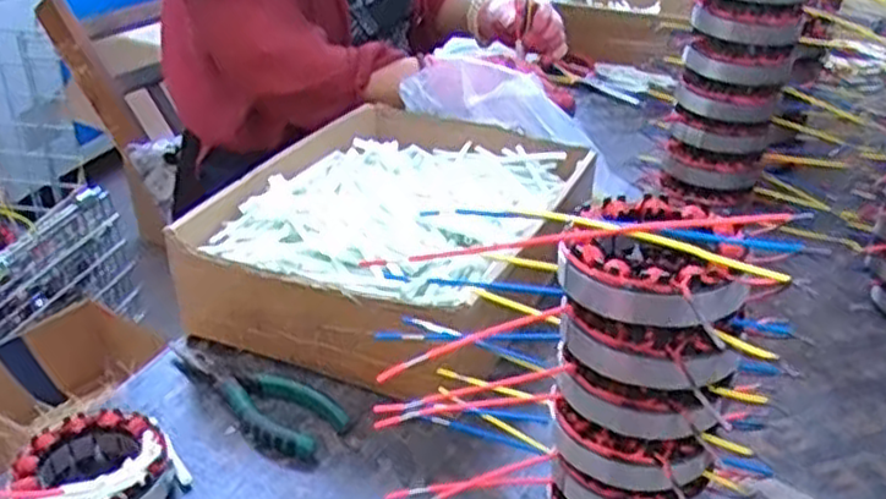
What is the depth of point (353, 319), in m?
0.658
